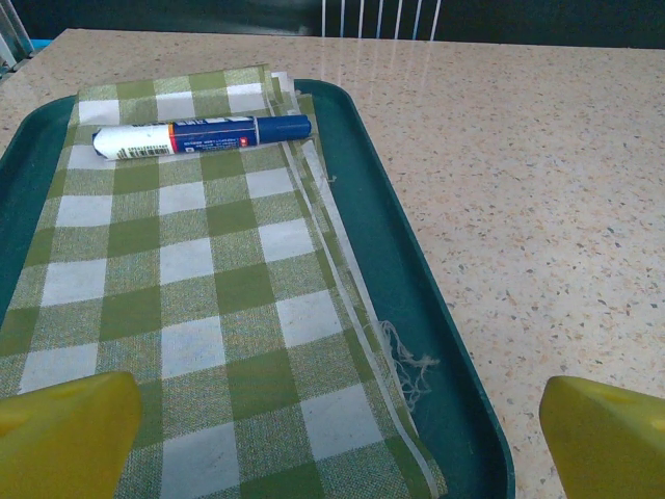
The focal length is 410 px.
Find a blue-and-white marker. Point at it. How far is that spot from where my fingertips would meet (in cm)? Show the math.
Where the fingertips would meet: pixel (337, 397), depth ≈ 9.3 cm
Blue-and-white marker: pixel (197, 136), depth ≈ 24.5 cm
Ahead = object depth - fingertip depth = 24.5 - 9.3 = 15.2 cm
Right of the fingertips ≈ -8.3 cm
Down from the fingertips ≈ -10.2 cm
Straight-line distance = √(ahead² + right² + down²) = √(15.2² + (-8.3)² + (-10.2)²) = 20.1 cm
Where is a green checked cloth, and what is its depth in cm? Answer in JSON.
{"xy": [187, 301], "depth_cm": 18.2}
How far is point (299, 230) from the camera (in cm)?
21.3
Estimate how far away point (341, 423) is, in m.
0.146
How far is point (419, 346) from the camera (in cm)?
17.4
